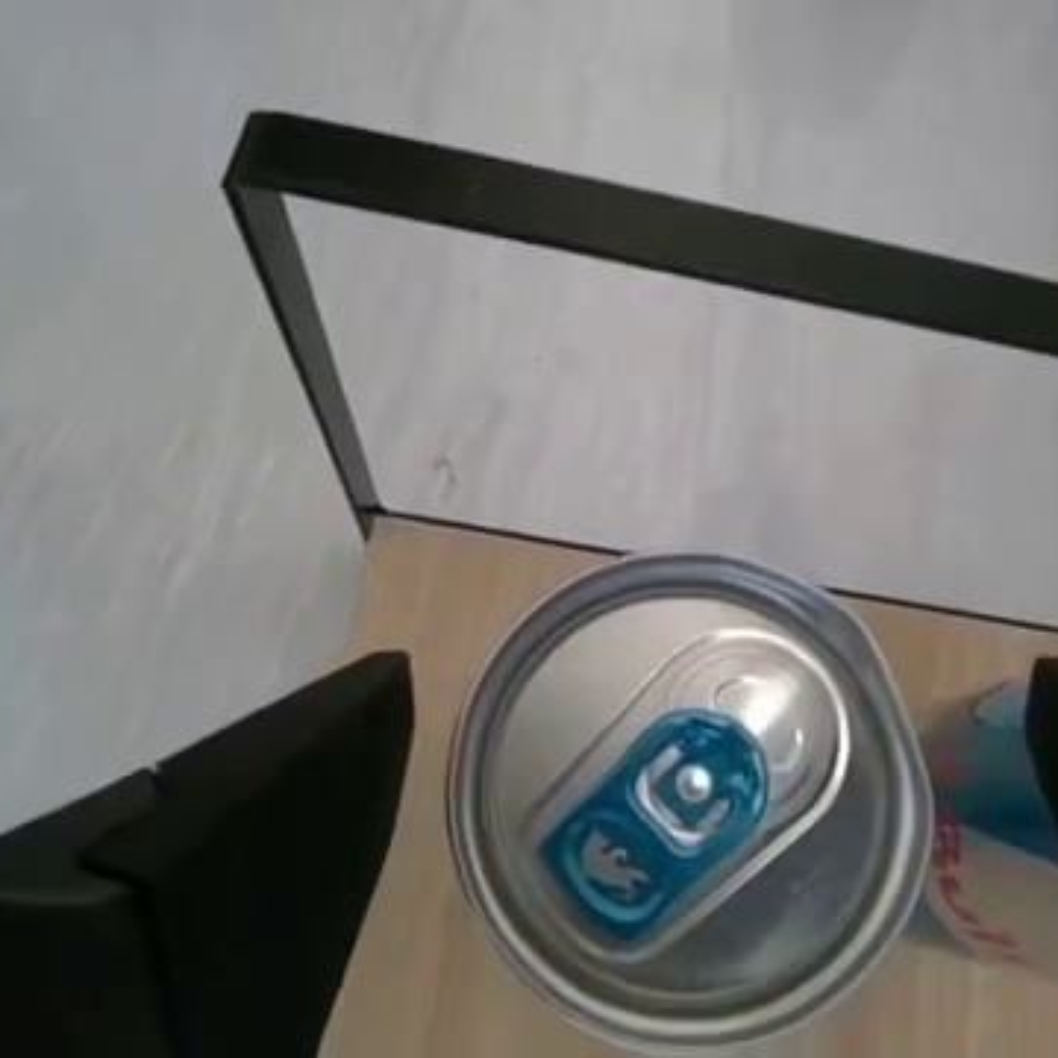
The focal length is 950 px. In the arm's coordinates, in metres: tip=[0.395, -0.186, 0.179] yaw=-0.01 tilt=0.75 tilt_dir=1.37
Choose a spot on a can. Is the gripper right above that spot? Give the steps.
Can: at (695, 809)
Spot straight below the gripper: (689, 721)
Offset right in the image ≈ 0.001 m
Offset up in the image ≈ -0.011 m
Image right, in the arm's axes = (cos(yaw), sin(yaw)) = (cos(-0.01), sin(-0.01)) = (1.000, -0.010)
Image up, in the arm's axes = (-sin(yaw), cos(yaw)) = (0.010, 1.000)
Move = offset right × image right + offset up × image up = 0.001 × (1.000, -0.010) + (-0.011) × (0.010, 1.000) = (0.001, -0.011) m
Target = tip + move = (0.395, -0.186) + (0.001, -0.011) = (0.396, -0.197) m
Length of the move = √(0.001² + (-0.011)²) = 0.011 m
Lined up (within 0.02 m)? 0.011 < 0.02, so yes
